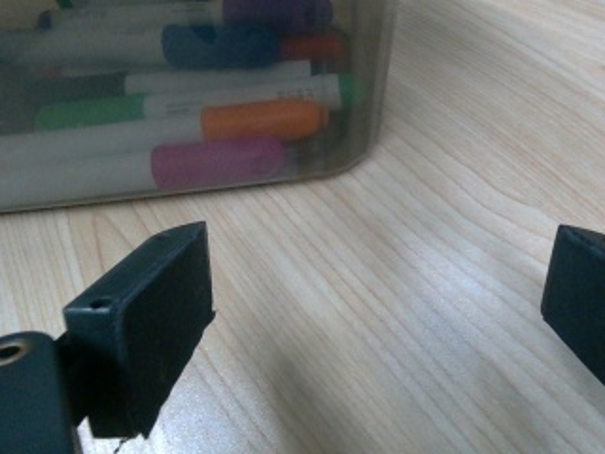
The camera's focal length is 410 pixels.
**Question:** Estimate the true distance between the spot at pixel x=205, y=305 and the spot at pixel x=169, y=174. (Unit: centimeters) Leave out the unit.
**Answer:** 7.9

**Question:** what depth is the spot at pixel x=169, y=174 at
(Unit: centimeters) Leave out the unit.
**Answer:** 15.4

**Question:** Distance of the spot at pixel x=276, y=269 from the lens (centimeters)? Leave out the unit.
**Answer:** 14.1

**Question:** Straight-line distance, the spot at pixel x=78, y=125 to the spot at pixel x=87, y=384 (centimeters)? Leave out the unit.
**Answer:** 12.7

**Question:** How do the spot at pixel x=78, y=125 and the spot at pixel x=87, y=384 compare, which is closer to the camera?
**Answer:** spot at pixel x=87, y=384

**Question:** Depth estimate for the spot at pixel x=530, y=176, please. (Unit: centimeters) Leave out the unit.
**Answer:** 15.2

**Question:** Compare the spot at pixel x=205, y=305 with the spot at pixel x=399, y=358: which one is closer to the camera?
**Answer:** spot at pixel x=205, y=305

